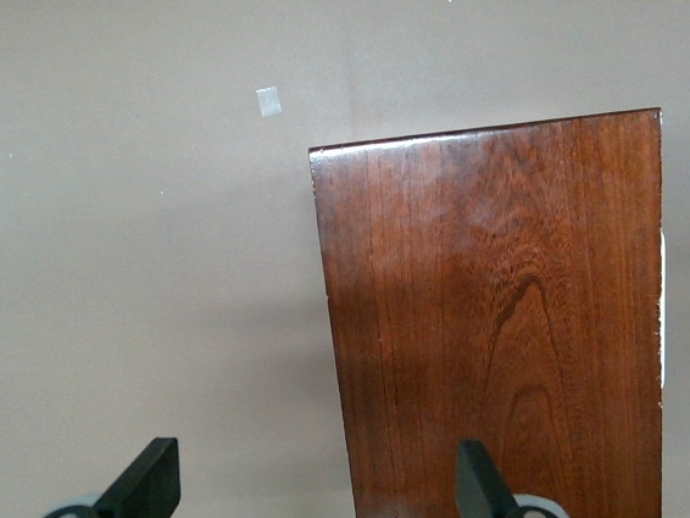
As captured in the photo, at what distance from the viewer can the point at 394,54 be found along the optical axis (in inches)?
20.77

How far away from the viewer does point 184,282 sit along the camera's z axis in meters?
0.57

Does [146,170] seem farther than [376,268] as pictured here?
Yes

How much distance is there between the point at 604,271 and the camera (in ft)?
1.16

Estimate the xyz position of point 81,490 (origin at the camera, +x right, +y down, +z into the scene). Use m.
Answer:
(-0.354, 0.311, 0.623)

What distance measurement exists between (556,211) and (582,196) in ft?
0.07

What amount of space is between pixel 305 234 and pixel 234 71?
20.0cm

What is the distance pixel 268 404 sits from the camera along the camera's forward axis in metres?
0.59

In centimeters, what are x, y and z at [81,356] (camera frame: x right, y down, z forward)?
(-33.4, 12.4, 59.4)

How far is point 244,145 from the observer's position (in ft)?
1.80

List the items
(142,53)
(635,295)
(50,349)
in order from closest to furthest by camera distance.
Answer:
(635,295)
(142,53)
(50,349)

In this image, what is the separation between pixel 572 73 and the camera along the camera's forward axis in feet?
1.72

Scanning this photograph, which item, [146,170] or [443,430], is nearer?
[443,430]

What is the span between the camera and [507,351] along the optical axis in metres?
0.36

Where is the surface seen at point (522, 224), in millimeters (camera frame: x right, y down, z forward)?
(131, -25, 349)

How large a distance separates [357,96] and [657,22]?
1.098ft

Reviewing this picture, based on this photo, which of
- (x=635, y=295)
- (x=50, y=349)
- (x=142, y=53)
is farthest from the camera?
(x=50, y=349)

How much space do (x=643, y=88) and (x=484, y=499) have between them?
0.56m

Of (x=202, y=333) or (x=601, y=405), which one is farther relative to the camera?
(x=202, y=333)

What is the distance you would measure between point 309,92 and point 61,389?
486 mm

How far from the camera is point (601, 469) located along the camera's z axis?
0.38 m

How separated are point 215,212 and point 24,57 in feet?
0.89

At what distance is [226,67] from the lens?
535 millimetres
